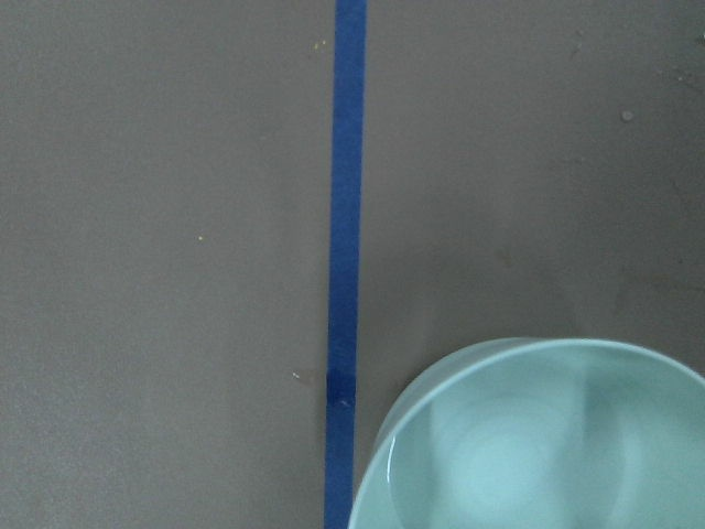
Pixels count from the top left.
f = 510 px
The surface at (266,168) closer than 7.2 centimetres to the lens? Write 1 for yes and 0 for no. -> 0
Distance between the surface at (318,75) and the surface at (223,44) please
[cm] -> Looks like 3.2 centimetres.
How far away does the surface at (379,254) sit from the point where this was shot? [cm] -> 17.7 centimetres, roughly.
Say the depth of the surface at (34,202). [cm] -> Approximately 16.8 centimetres.
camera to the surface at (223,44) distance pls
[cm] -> Somewhere near 16.5 centimetres.
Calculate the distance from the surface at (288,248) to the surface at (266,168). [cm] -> Looks like 2.8 centimetres.
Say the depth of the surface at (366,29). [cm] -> About 16.7 centimetres.
